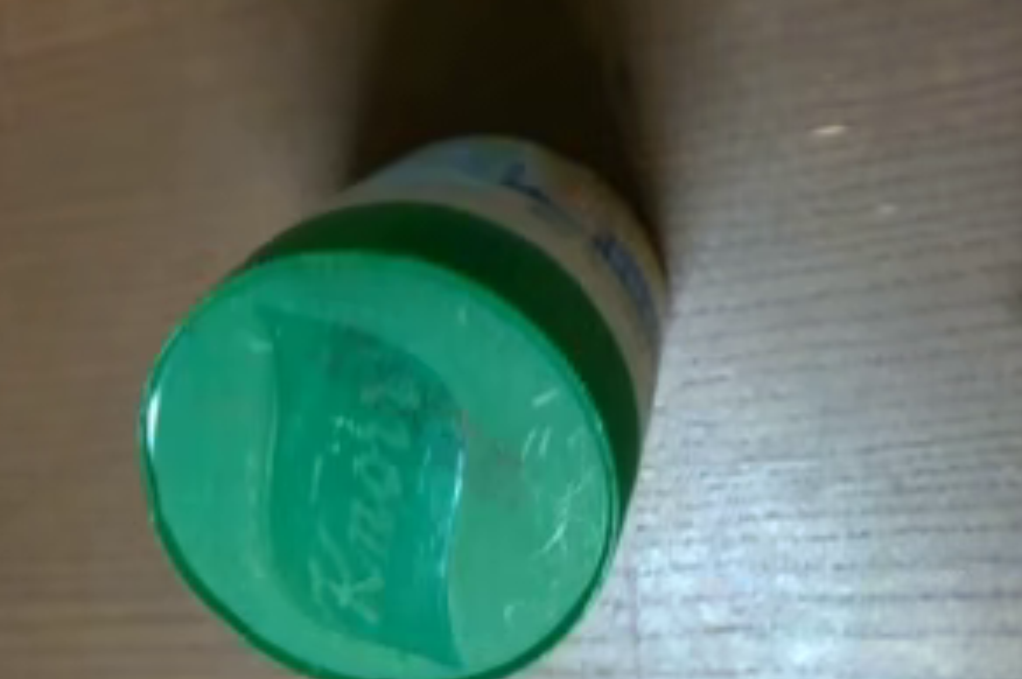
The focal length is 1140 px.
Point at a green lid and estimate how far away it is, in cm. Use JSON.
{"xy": [383, 474], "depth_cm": 14.5}
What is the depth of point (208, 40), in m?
0.212
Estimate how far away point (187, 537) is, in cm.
14.9
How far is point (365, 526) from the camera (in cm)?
14.6
